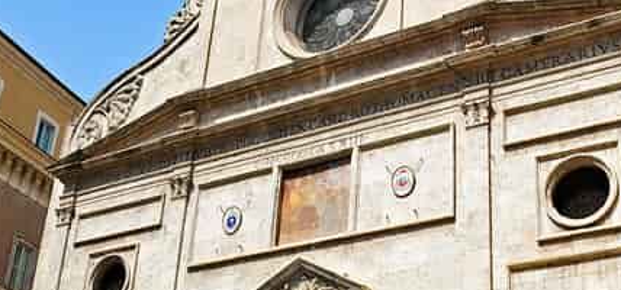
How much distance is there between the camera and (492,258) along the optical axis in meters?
13.5

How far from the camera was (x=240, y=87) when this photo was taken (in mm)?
18090

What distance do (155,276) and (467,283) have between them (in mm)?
6135

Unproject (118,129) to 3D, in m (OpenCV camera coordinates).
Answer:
(-3.83, -0.31, 19.80)

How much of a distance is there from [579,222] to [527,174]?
3.83 ft

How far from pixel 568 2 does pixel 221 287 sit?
7.30 metres

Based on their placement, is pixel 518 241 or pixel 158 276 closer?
pixel 518 241

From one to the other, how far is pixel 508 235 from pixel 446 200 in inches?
50.0

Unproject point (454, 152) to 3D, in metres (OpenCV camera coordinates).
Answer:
(2.22, 0.12, 14.77)

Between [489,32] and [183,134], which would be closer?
[489,32]

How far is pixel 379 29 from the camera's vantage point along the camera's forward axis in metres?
17.1

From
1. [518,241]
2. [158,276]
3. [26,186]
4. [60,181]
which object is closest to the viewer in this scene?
[518,241]

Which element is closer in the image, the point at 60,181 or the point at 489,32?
the point at 489,32

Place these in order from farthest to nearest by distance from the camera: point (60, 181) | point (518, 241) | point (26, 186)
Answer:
point (26, 186) > point (60, 181) > point (518, 241)

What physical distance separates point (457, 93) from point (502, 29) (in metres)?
1.30

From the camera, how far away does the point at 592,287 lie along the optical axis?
41.1 ft

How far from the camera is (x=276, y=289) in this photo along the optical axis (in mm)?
15538

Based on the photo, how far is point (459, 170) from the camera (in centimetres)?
1458

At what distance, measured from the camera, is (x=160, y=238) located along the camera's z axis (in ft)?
58.1

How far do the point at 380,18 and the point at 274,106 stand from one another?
2459mm

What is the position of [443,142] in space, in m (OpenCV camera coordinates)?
(2.08, -0.03, 15.04)

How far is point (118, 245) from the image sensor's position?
60.4 feet

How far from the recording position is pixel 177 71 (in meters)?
20.0
